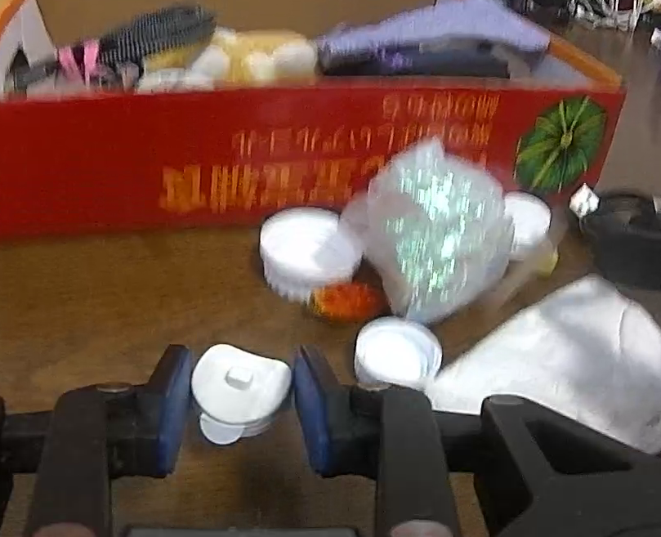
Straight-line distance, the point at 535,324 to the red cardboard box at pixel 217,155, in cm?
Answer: 14.5cm
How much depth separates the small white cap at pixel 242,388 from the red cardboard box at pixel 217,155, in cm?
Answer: 10.5cm
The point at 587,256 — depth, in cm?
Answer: 28.9cm
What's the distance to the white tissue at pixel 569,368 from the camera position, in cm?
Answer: 21.2cm
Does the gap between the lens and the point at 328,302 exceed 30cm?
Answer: No
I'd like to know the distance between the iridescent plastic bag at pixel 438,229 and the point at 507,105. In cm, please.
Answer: 9.9cm
